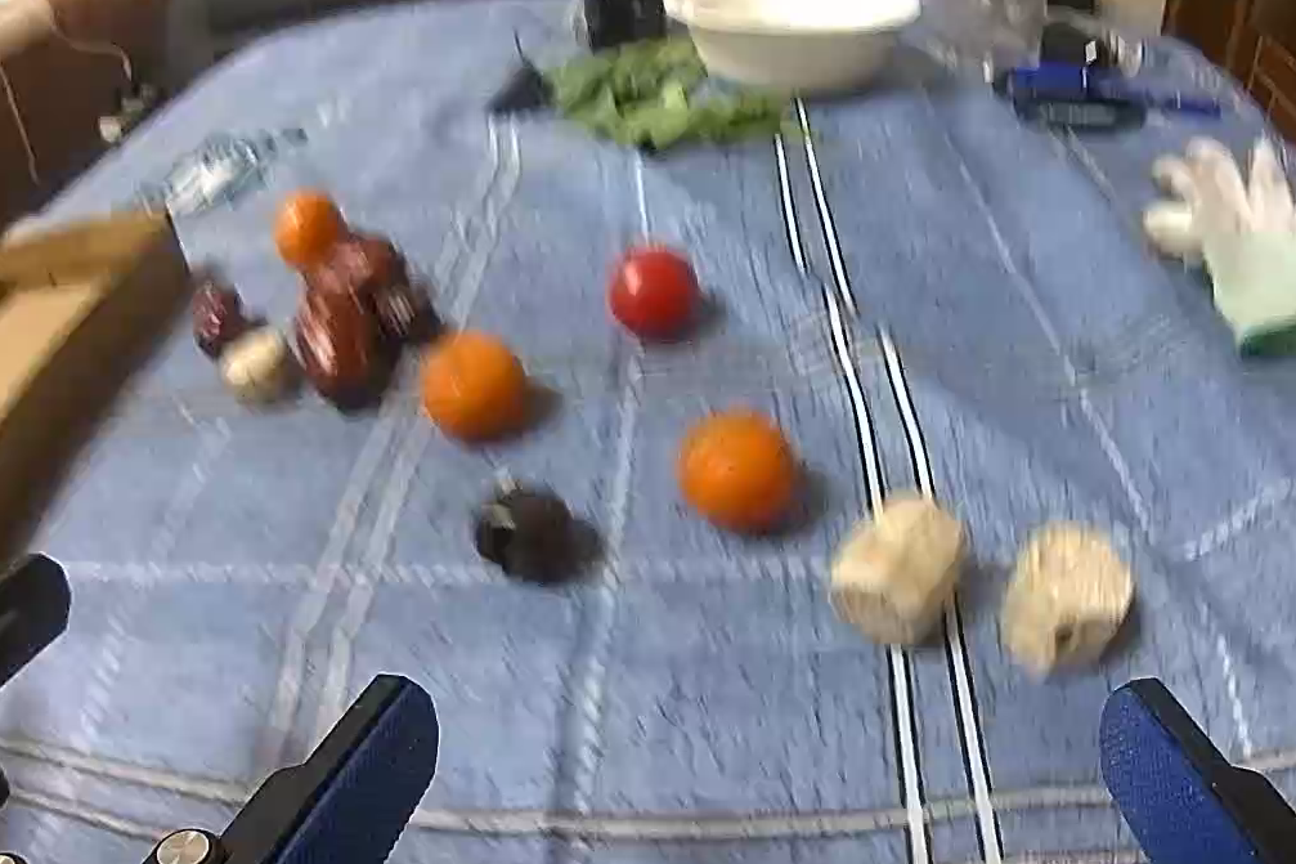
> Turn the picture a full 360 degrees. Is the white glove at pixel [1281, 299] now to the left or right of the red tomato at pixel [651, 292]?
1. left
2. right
2. right
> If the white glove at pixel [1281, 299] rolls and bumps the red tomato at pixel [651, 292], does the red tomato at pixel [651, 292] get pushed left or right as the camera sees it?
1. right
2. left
2. left
